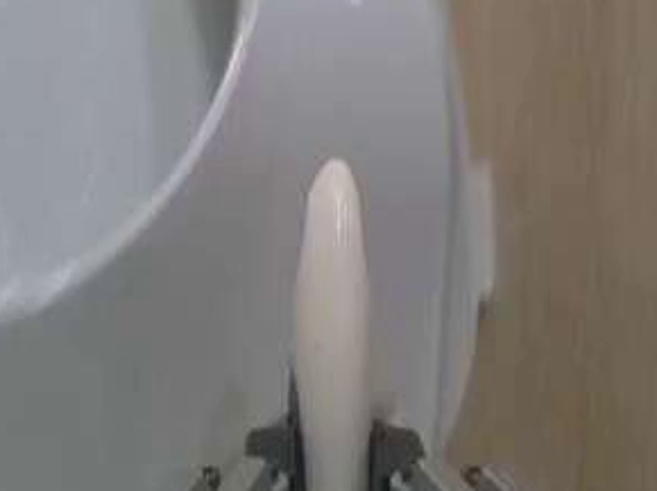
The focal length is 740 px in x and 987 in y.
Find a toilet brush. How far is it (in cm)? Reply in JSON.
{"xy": [336, 322], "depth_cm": 18.0}
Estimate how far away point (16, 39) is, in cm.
29.1
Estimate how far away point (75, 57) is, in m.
0.31
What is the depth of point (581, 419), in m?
0.56
